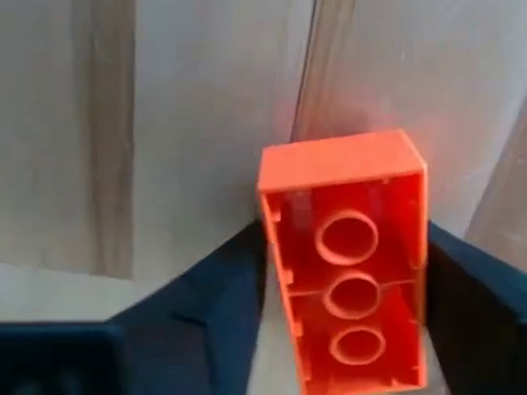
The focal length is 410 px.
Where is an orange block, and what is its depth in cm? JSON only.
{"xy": [343, 184], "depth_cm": 8.2}
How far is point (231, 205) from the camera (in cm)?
11.1
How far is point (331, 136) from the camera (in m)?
0.10
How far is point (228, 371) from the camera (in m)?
0.07
